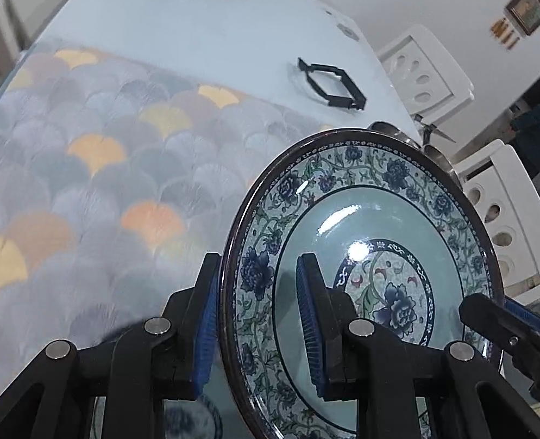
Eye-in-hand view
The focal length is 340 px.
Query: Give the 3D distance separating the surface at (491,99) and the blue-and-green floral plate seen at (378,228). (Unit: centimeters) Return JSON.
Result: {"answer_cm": 173.9}
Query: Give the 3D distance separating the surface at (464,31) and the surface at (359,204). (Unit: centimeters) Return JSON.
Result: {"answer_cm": 136.4}
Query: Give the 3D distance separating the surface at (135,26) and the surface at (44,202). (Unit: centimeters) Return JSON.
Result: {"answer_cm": 33.1}
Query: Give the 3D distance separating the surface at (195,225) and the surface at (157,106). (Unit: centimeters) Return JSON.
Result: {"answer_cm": 15.1}
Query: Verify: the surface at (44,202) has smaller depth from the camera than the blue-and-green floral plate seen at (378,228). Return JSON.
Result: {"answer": false}
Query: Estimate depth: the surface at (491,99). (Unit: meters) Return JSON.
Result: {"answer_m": 1.370}
